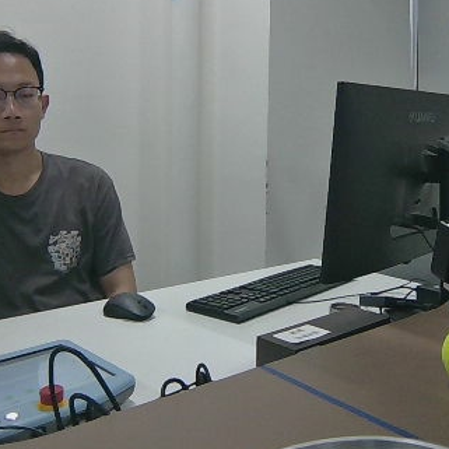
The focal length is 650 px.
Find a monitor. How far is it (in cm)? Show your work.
Pixel: (385, 203)
Edge pixels: (389, 268), (405, 89)
Size in the image = √((405 - 389)² + (268 - 89)²) = 180 px
Real size ≈ 31.7 cm
Depth = focal length × real size / size in the image = 650 × 31.7 / 180 = 114.5 cm
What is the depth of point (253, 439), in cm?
58.7
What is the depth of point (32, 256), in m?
1.432
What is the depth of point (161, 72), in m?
2.596
